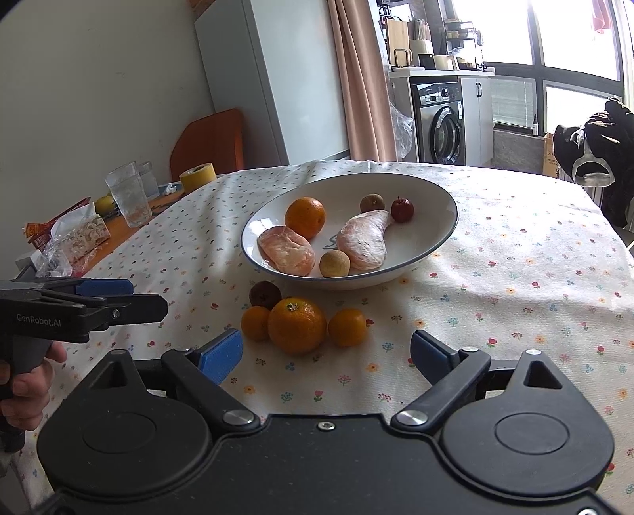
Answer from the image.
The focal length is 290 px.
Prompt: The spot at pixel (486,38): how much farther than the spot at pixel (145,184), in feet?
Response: 3.7

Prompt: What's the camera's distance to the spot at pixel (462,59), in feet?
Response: 6.1

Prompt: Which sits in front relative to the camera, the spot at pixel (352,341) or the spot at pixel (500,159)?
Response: spot at pixel (352,341)

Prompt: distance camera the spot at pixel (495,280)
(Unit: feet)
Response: 0.7

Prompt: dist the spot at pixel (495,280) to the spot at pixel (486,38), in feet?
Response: 9.4

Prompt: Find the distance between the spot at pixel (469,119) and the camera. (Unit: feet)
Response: 6.0

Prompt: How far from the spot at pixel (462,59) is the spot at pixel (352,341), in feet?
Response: 8.8

